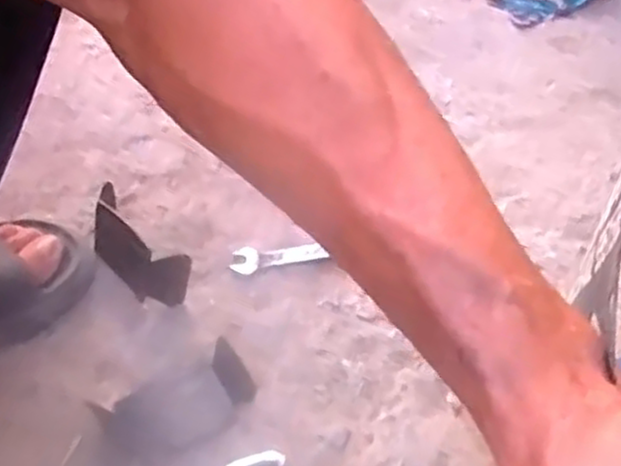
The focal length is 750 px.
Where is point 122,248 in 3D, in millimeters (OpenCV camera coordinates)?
(-155, 12, 627)

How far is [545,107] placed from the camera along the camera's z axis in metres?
0.815

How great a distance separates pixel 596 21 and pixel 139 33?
784 mm

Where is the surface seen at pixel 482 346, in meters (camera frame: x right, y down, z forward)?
(0.057, 0.038, 0.251)

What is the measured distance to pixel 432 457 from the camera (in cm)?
55.3

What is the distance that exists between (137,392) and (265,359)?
101 mm

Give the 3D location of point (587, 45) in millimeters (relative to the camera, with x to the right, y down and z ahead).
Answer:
(327, -222, 878)

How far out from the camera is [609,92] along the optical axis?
2.698 feet

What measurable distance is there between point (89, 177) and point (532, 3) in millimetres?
584

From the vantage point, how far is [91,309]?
0.635m

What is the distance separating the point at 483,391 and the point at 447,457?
32.4 cm

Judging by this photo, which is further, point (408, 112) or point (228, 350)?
point (228, 350)

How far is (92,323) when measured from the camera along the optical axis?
622 millimetres

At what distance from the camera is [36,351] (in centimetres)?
60.2

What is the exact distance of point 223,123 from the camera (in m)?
0.275

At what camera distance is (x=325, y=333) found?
2.049ft

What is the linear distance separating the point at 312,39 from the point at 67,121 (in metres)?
0.589

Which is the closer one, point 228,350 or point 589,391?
point 589,391

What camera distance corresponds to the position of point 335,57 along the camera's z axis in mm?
259

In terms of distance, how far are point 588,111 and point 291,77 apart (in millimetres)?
636
